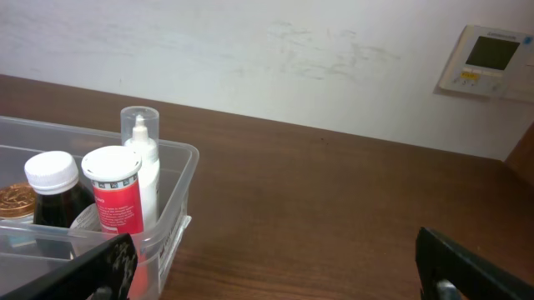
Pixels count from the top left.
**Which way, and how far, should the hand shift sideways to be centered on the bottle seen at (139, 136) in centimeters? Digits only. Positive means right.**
-10.4

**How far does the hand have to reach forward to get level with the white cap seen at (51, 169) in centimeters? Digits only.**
9.5

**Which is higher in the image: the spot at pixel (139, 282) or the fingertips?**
the fingertips

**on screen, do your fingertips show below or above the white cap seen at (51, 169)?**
below

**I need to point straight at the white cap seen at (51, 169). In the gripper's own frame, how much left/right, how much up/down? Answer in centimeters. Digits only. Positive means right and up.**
[-15.3, -2.2]

